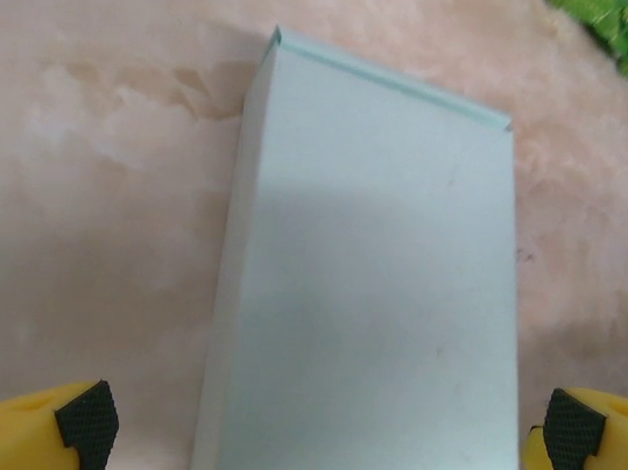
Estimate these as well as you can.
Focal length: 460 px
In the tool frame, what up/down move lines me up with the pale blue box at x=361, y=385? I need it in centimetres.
2.5 centimetres down.
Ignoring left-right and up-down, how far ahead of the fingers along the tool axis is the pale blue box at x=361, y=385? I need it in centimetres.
3.3 centimetres forward.
